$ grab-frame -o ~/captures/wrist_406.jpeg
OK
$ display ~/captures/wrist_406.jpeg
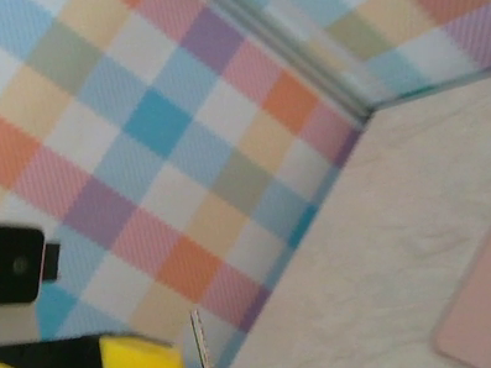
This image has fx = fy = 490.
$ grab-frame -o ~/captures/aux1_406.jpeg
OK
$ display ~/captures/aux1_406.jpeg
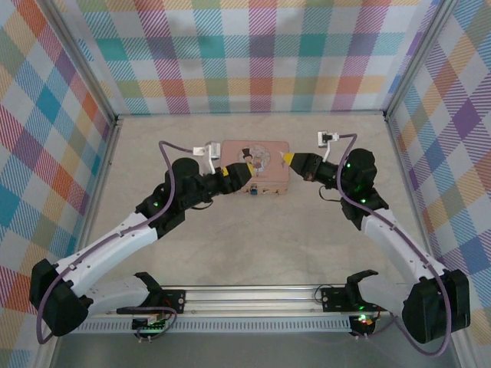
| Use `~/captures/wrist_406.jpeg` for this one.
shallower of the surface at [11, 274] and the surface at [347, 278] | The surface at [11, 274] |
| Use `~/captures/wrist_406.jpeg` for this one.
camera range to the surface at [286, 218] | 0.884 m |
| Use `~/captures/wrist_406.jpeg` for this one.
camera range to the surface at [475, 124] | 0.623 m |
